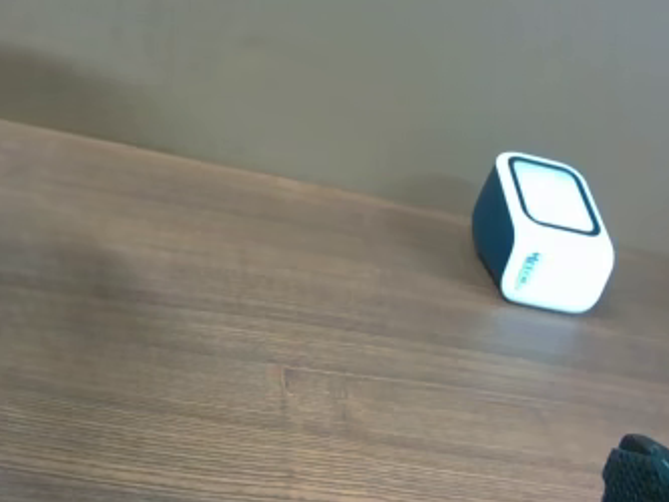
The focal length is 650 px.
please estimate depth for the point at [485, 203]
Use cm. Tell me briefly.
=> Seen from the camera, the point at [485, 203] lies at a depth of 59.6cm.
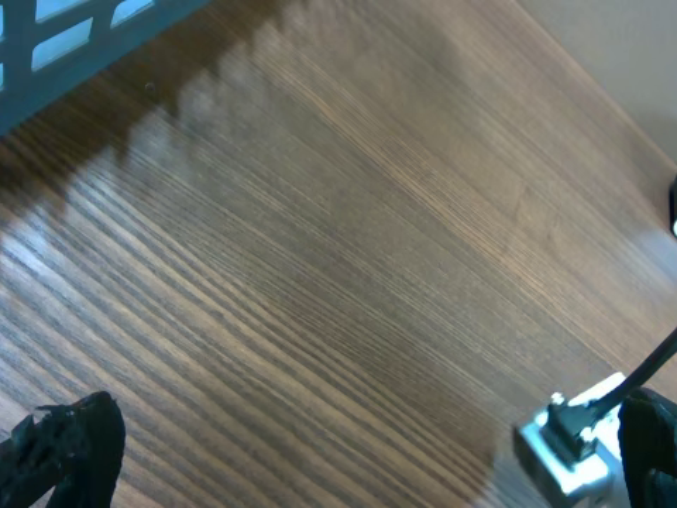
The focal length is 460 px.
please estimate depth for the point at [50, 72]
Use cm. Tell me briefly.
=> Seen from the camera, the point at [50, 72] lies at a depth of 17.7cm.
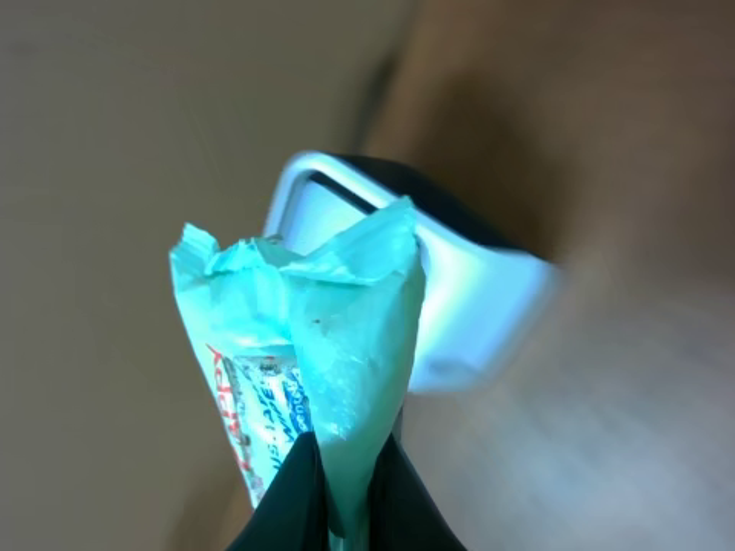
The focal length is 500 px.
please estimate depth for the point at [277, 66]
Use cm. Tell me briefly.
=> Seen from the camera, the point at [277, 66] lies at a depth of 27.9cm.
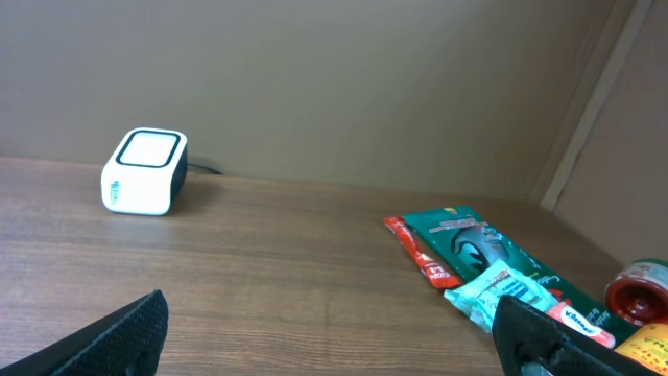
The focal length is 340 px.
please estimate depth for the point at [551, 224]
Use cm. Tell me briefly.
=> Seen from the camera, the point at [551, 224] lies at a depth of 64.2cm.
